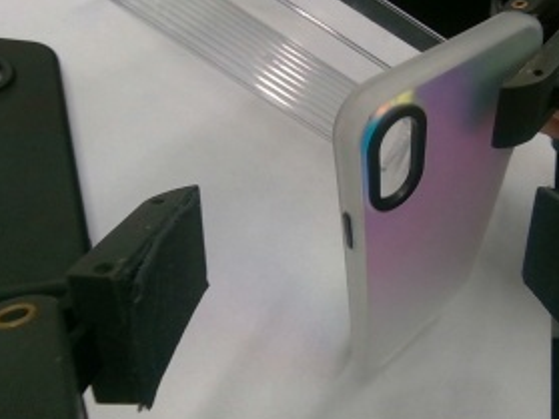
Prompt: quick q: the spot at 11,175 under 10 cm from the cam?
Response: Nope

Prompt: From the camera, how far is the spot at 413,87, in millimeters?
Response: Close to 101 mm.

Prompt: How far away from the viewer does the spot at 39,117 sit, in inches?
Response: 9.2 in or so.

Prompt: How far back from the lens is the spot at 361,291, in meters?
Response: Around 0.146 m.

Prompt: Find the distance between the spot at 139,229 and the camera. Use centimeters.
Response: 8.0 cm.

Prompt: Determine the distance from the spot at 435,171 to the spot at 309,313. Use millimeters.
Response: Around 126 mm, point to point.

